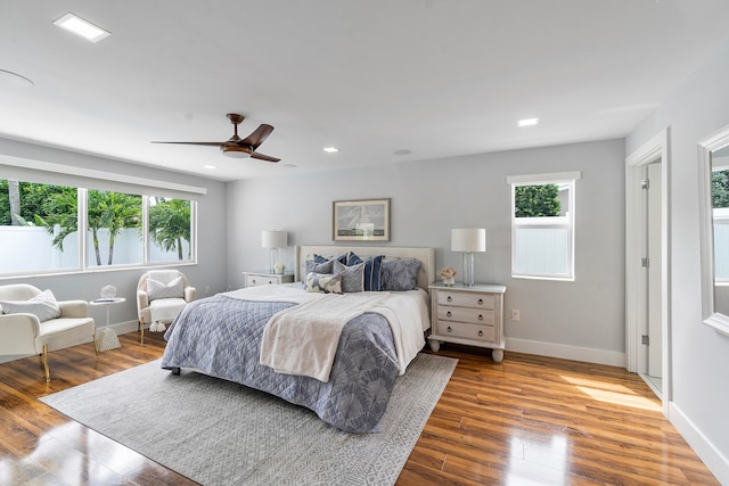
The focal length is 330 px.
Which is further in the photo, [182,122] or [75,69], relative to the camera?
[182,122]

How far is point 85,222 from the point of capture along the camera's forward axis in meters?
4.35

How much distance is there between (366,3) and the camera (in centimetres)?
148

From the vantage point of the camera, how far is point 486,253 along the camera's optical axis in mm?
4059

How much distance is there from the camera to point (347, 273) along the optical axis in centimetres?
394

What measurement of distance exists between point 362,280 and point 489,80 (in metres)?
2.46

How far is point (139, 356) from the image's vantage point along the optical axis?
12.3ft

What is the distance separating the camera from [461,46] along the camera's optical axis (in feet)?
5.93

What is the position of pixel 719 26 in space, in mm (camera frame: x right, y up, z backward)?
(1761, 1074, -1653)

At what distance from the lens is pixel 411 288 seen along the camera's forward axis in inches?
160

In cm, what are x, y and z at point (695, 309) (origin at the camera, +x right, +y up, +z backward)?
(211, -42, -212)

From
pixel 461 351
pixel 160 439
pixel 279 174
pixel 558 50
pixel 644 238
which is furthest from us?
pixel 279 174

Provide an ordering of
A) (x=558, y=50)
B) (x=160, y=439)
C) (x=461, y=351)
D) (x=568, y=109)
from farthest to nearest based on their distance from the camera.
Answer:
(x=461, y=351), (x=568, y=109), (x=160, y=439), (x=558, y=50)

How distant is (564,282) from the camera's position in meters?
3.68

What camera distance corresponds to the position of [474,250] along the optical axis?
374cm

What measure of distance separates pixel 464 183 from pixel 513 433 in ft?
9.18

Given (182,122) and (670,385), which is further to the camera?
(182,122)

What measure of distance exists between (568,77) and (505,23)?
0.86m

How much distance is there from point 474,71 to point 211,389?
321 centimetres

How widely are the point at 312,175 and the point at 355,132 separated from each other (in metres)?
2.08

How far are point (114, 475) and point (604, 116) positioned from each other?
170 inches

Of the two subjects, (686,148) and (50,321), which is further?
(50,321)

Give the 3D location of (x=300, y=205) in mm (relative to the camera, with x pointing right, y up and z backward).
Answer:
(-1038, 606, -5375)
